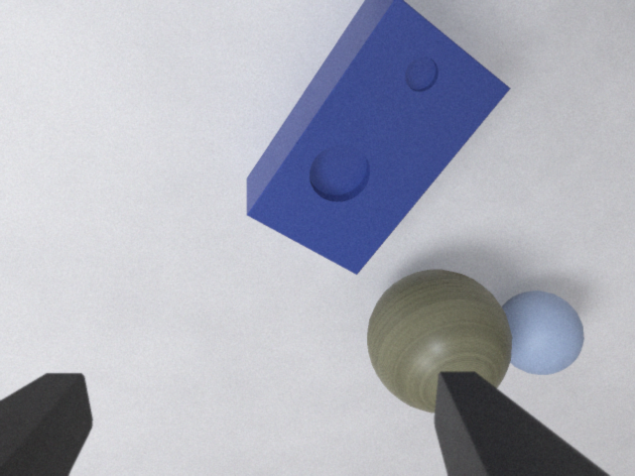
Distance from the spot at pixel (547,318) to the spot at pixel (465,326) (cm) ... 6.0 cm
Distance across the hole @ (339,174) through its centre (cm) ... 2.3 cm
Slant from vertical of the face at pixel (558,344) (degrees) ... 66 degrees
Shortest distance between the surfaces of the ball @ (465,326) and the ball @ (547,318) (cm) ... 0.6 cm
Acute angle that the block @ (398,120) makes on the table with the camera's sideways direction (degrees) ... 55 degrees
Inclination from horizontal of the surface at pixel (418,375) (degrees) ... 36 degrees
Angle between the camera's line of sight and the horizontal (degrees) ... 60 degrees
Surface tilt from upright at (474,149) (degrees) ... 90 degrees
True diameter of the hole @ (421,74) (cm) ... 1.2 cm
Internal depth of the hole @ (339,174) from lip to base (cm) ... 0.6 cm
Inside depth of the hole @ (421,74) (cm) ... 0.3 cm
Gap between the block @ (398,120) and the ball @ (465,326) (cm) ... 2.6 cm
